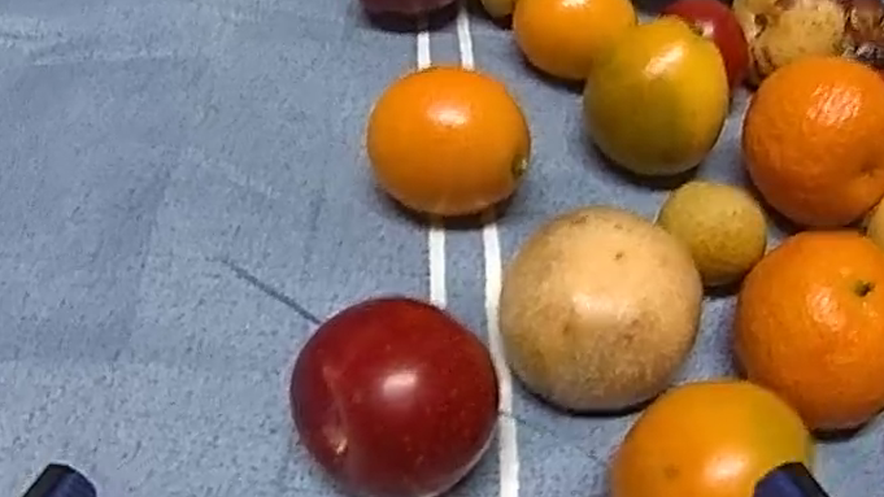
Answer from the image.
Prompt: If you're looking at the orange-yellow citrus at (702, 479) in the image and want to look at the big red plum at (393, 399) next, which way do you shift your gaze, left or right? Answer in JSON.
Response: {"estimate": "left"}

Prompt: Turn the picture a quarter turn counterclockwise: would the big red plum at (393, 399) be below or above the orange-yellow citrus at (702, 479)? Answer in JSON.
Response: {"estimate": "below"}

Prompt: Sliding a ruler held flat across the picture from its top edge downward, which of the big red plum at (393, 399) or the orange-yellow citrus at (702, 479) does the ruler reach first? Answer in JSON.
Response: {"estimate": "the big red plum"}

